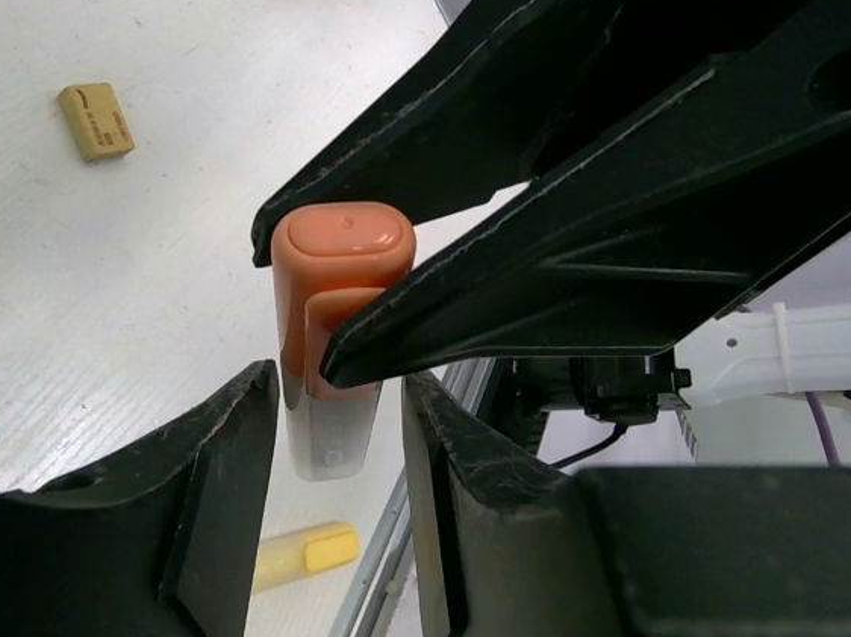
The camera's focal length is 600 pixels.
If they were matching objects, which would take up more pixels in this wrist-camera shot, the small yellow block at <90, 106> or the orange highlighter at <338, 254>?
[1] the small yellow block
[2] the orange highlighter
2
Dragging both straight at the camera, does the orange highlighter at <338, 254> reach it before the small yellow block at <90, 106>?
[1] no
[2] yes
2
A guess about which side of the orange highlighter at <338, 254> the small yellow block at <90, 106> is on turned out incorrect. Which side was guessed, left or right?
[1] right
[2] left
1
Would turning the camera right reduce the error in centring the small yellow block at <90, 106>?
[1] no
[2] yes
1
